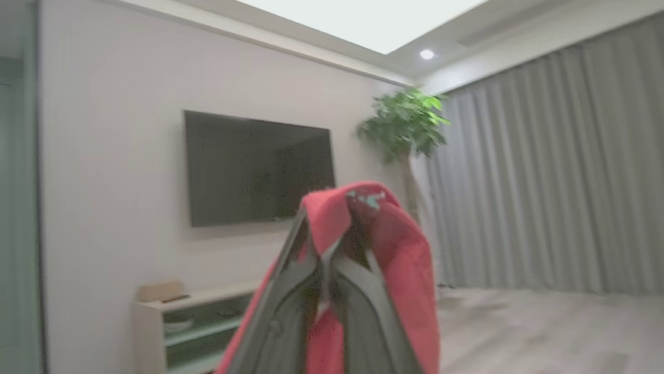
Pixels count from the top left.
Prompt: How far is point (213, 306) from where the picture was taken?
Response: 2029 mm

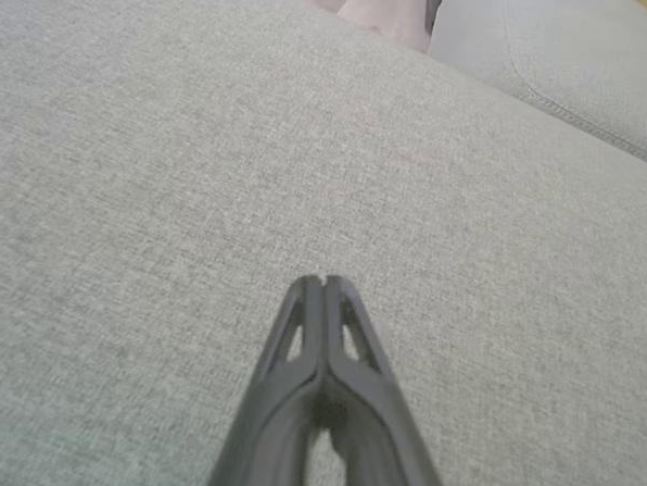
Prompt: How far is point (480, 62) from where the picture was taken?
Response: 692 mm

